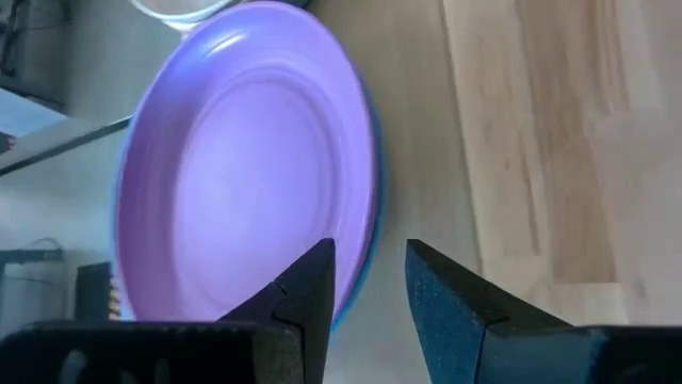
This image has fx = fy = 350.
Tell me the distance between the camera and pixel (63, 36). No need to be exact. Answer in a sentence.
I'd say 284 cm.

Tell me the distance between the camera and the purple plate at pixel (246, 160). No need to be exact. Answer in a sentence.
I'd say 18 cm.

Tell me the distance between the camera and pixel (92, 139). No need to be exact. Answer in a sentence.
I'd say 236 cm.

Tell me the distance between the camera and pixel (119, 105). No need to be exact. Answer in a sentence.
I'd say 227 cm.

Tell me the distance between the camera and pixel (78, 194). No need to be exact. Answer in a sentence.
I'd say 232 cm.

Tell me the distance between the camera and pixel (628, 94). No need to be exact. Answer in a sentence.
I'd say 24 cm.

Pixel (497, 200) — depth? No need to be exact. Tell me briefly.
28 cm, roughly.

Roughly how far is pixel (628, 94) from the purple plate at pixel (246, 160) in the actual scene? No need to be exact. Tell me briefly.
About 27 cm, straight-line.

